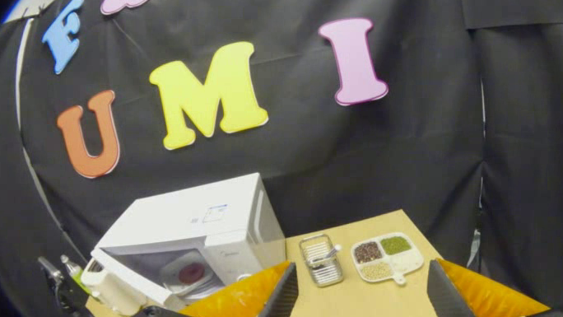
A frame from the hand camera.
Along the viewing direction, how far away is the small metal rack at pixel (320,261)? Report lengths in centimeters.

around 57.1 cm

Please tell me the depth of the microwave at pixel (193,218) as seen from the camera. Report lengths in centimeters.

around 53.2 cm

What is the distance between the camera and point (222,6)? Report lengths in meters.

around 0.704 m

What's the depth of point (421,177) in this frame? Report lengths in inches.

around 32.5 in

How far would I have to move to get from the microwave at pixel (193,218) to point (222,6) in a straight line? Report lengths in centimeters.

around 70.6 cm

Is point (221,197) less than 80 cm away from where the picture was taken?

yep

